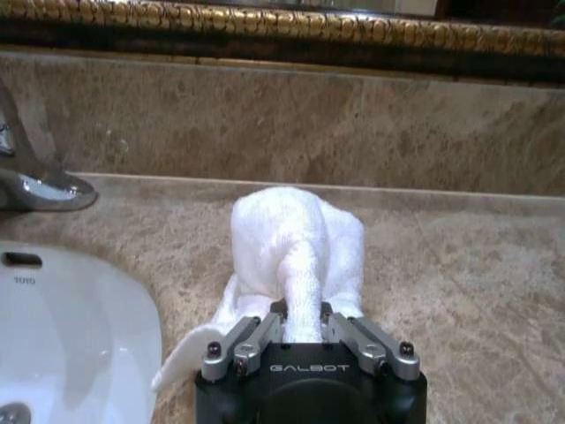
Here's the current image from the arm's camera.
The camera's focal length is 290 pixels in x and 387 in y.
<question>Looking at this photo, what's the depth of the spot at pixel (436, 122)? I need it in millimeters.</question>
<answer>About 420 millimeters from the camera.</answer>
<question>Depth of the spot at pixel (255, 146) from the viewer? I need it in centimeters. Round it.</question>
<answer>I'd say 43 centimeters.</answer>
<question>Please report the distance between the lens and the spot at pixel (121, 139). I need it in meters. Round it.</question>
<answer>It's 0.42 meters away.</answer>
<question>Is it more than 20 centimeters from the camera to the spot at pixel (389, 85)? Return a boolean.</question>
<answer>true</answer>
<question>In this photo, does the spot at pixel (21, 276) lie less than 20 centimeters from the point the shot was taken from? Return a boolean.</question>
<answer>false</answer>
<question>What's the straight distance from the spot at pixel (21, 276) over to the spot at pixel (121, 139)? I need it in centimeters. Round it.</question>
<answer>approx 18 centimeters</answer>
